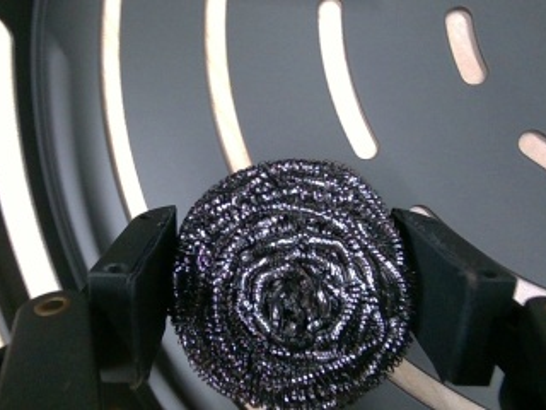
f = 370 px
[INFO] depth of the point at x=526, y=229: 0.12 m
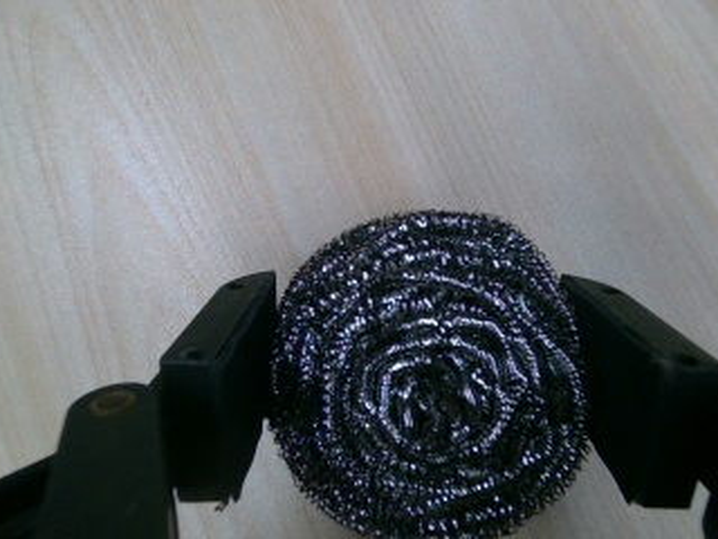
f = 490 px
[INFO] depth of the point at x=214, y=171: 0.12 m
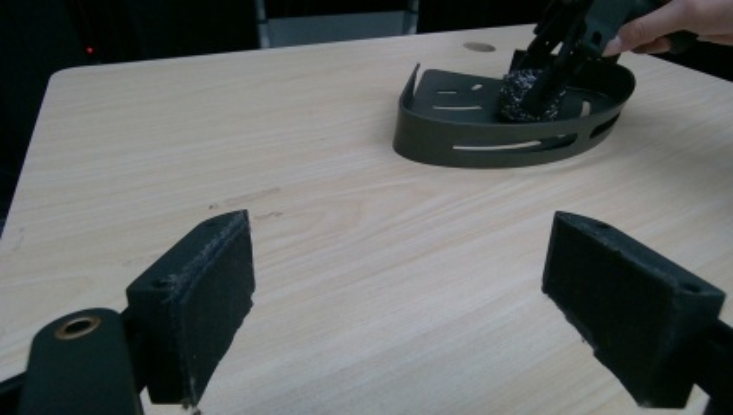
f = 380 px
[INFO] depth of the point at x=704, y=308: 0.06 m
